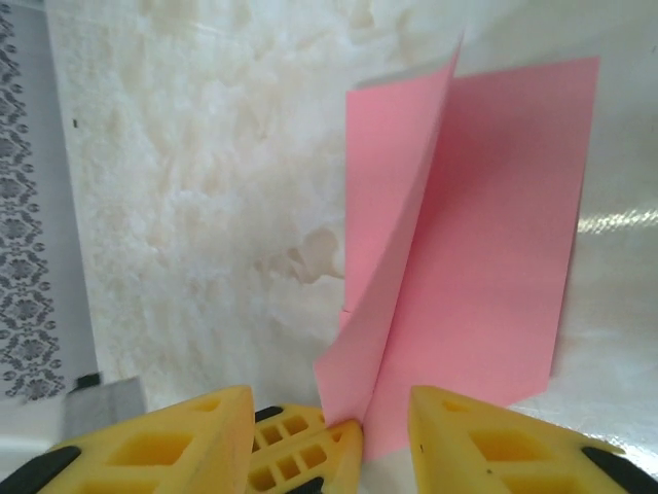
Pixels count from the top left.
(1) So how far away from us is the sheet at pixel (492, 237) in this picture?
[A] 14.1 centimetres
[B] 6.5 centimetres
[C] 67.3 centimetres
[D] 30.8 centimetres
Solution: [A] 14.1 centimetres
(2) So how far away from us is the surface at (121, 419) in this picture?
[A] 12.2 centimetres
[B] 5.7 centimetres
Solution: [A] 12.2 centimetres
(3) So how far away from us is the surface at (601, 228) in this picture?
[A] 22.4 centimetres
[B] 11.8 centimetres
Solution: [B] 11.8 centimetres
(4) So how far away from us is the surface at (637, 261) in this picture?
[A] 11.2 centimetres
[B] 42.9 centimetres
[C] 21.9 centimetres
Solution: [A] 11.2 centimetres
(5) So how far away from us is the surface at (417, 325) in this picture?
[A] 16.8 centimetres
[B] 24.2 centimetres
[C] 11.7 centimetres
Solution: [A] 16.8 centimetres
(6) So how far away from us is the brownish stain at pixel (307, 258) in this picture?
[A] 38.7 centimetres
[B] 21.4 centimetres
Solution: [B] 21.4 centimetres
